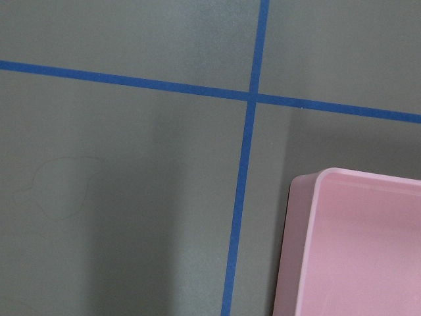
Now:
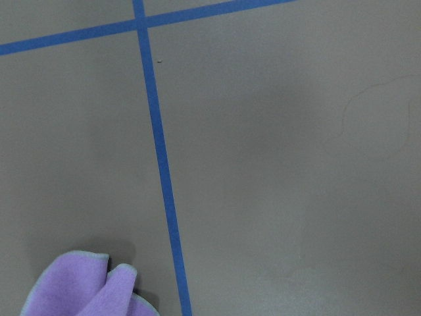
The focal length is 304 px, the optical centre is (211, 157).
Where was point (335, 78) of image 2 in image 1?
[38, 142]
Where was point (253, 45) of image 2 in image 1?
out of view
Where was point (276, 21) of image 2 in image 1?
[5, 84]
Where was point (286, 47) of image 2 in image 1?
[7, 107]
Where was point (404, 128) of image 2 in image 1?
[81, 198]
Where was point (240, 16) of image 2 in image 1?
out of view
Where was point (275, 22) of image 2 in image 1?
[4, 85]
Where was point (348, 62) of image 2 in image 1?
[52, 133]
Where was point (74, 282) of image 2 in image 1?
out of view
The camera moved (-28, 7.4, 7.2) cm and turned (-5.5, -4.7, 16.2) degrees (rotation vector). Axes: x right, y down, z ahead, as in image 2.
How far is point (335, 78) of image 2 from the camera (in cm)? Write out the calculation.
Match in image 1: (38, 142)
Lens distortion: small
Without the rotation = (38, 142) rotated by (5.5, 4.7, -16.2) degrees = (68, 158)
Disparity in x = 68 - 335 = -267 px
Pixels from centre = 68 - 211 = -143 px
Depth = (focal length * move right - pixels from centre * move ahead) / disparity = (304 * (-28) - (-143) * 7.2) / (-267) = (-8512 - (-1029.6)) / (-267) = -7482.4 / (-267) = 28.0 cm
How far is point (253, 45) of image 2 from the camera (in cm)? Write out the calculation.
Match in image 1: out of view, so can't triangulate
Depth by eye ≈ 28.2 cm
